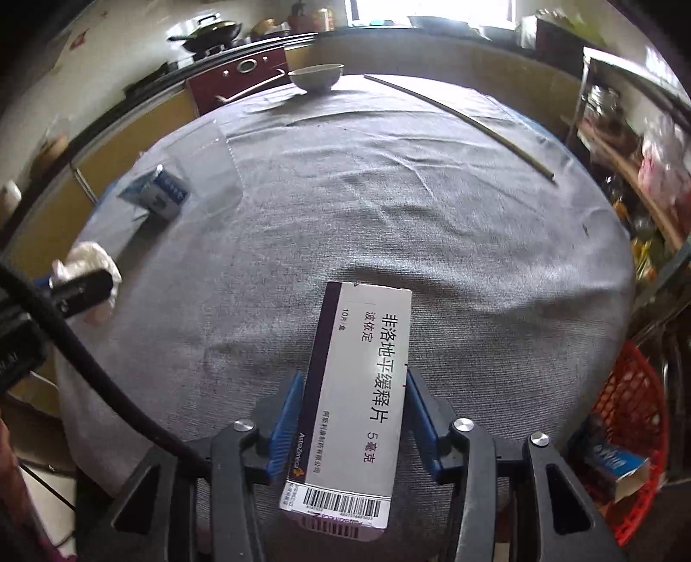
[request] Kindly provide the distance between the box at column 358, row 389 and the spot at pixel column 421, row 417. Answer in centimetres. Number only.
[reply] 3.2
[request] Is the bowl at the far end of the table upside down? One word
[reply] No
[request] How far away from the viewer does the box at column 358, row 389 sit? Answer in centimetres. Number only.
[reply] 11.1
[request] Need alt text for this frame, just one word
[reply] Kitchen
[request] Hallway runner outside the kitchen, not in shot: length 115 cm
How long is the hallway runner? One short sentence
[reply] The hallway runner is 115 cm long.
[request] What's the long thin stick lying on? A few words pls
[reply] the grey tablecloth
